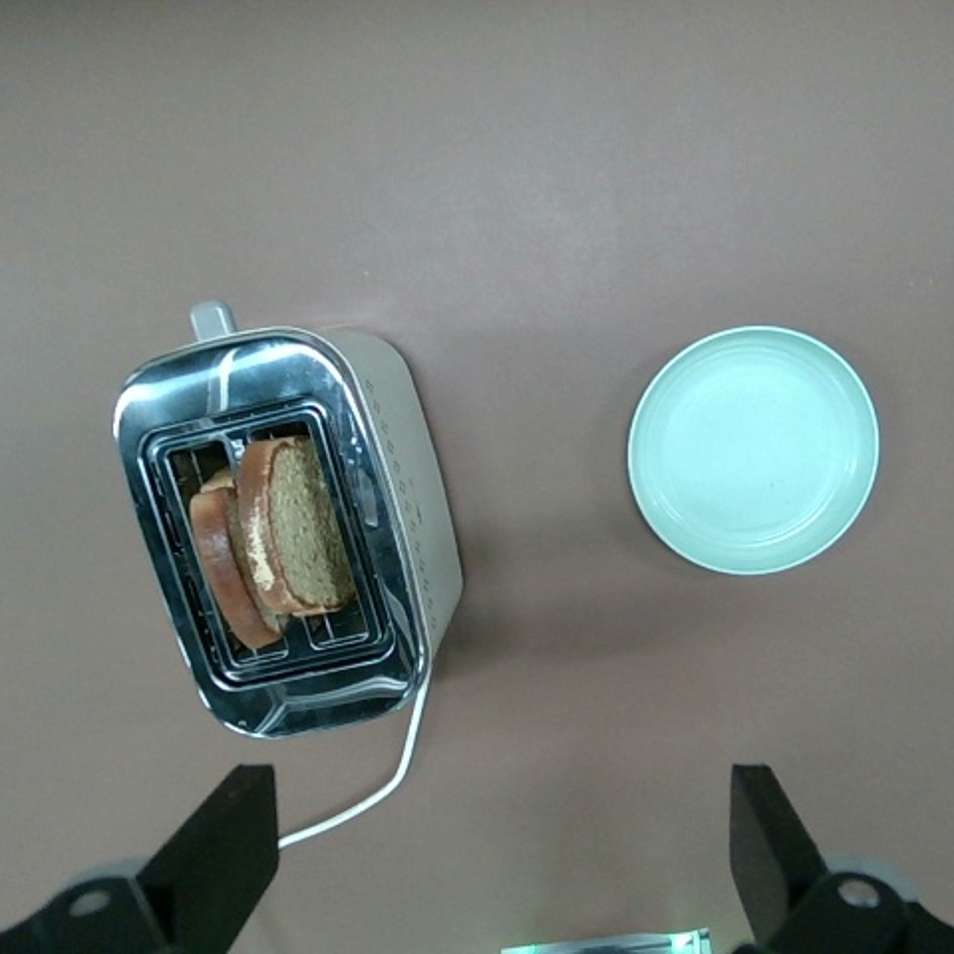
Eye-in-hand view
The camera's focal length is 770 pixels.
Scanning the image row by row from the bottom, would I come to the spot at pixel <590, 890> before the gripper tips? yes
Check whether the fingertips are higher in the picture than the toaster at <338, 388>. no
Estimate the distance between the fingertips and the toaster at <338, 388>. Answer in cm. 32.7 cm
